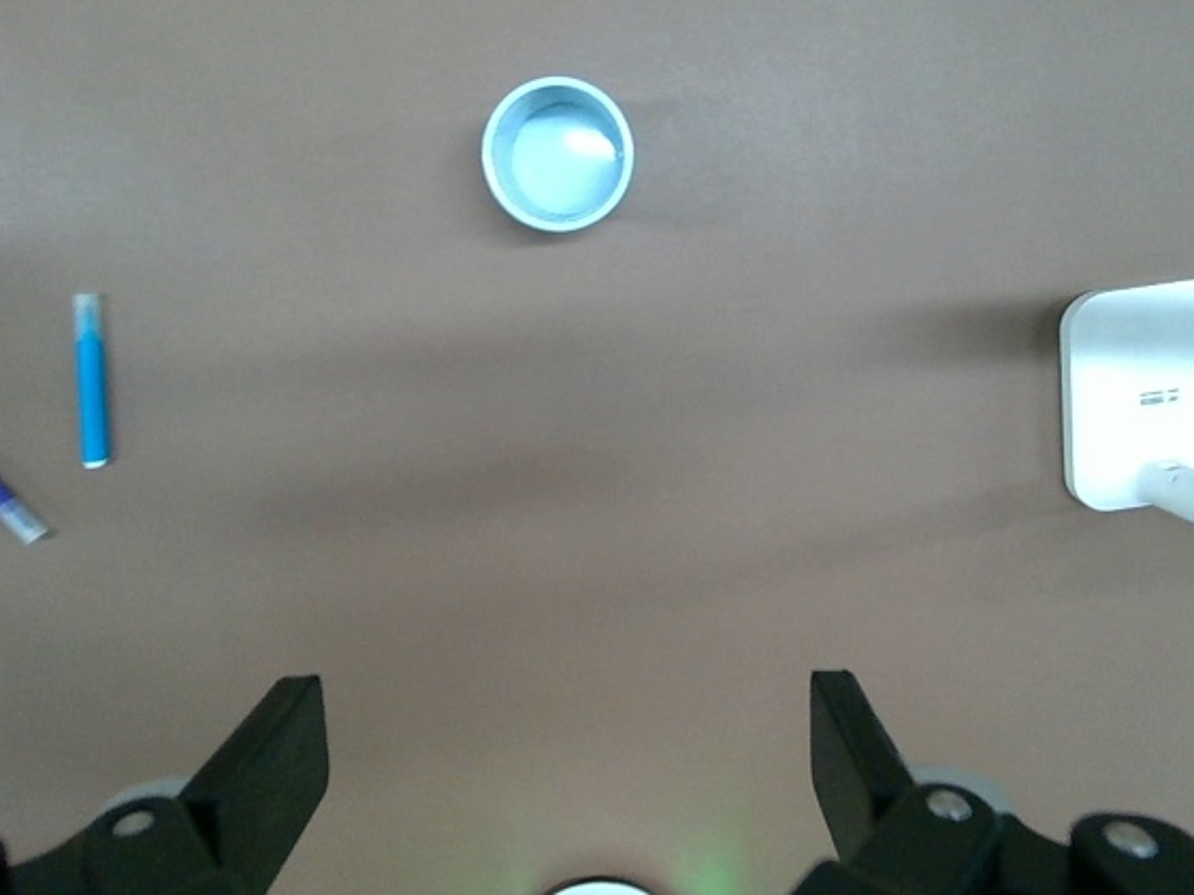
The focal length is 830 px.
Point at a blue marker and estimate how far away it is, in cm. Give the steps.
Position in the image: (94, 435)
Endpoints: (87, 294), (96, 466)
Apparent size = √((96 - 87)² + (466 - 294)²) = 172 px
Real size ≈ 13.0 cm
Distance = focal length × real size / apparent size = 830 × 13.0 / 172 = 62.7 cm
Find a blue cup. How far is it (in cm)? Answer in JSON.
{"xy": [559, 139], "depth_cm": 57.3}
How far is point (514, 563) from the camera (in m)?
0.65
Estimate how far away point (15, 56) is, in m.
0.57
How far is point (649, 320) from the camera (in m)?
0.61
